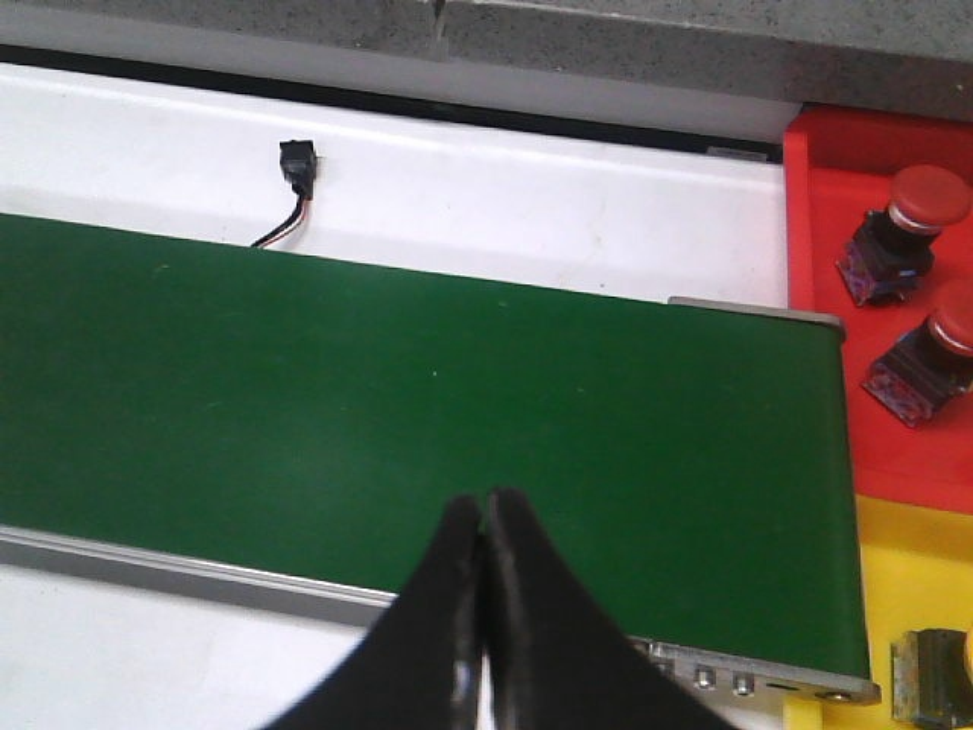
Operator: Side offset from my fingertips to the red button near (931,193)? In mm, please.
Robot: right by 209
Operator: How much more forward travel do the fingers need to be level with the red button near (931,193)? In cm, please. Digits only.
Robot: 26.7
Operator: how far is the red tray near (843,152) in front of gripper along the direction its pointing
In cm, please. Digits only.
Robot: 37.5
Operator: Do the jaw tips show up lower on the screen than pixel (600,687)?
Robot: no
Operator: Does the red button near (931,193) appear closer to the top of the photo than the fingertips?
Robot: yes
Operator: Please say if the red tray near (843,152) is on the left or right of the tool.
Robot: right
